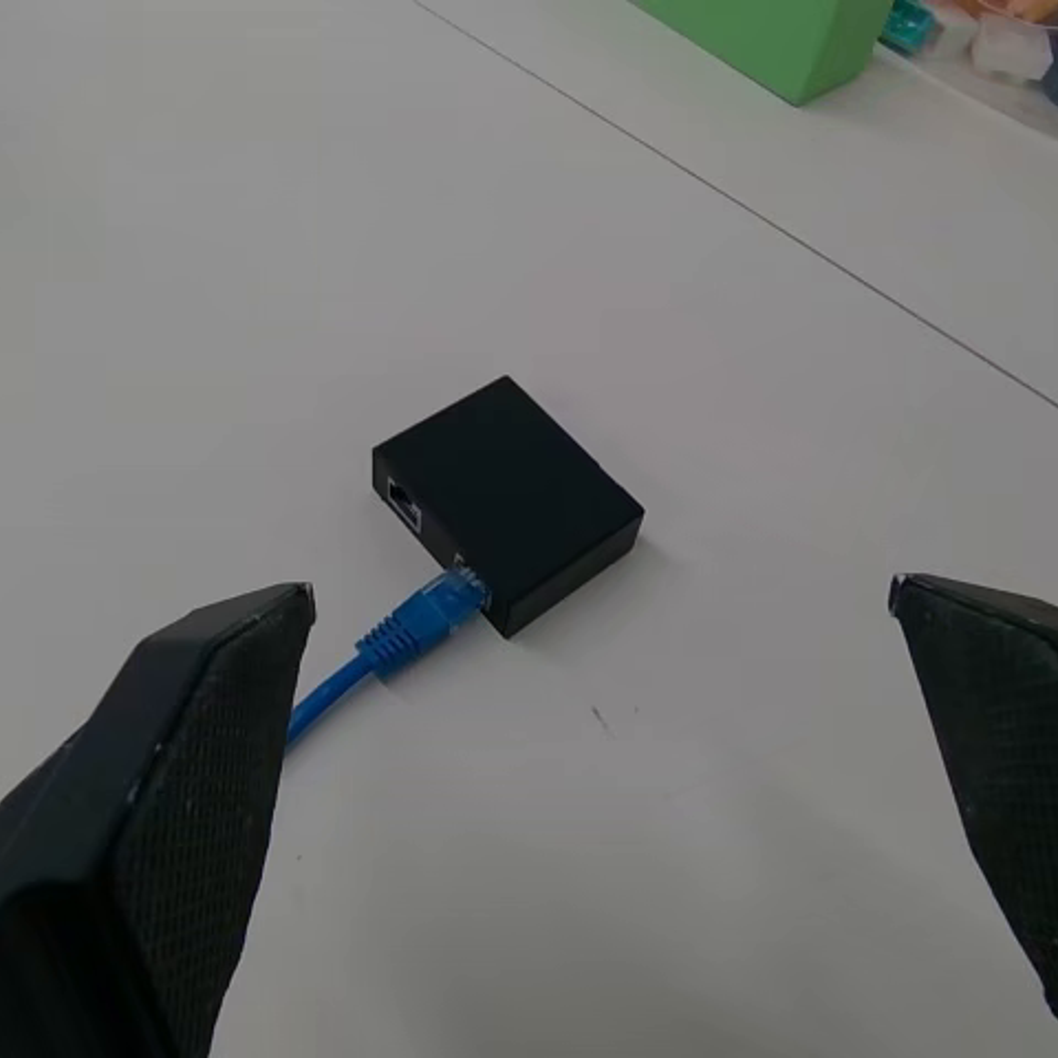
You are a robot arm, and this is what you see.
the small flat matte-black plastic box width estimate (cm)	5.3
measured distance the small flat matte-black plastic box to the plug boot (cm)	2.9
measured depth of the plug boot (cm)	18.5
